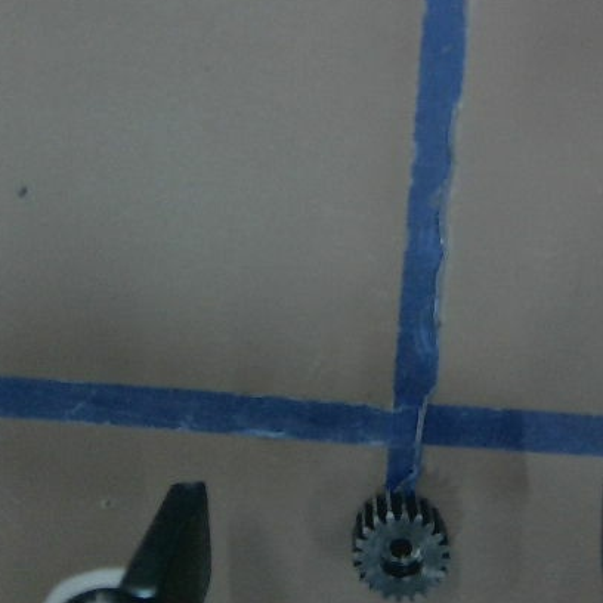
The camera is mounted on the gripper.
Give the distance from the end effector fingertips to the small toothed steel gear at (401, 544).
0.4 in
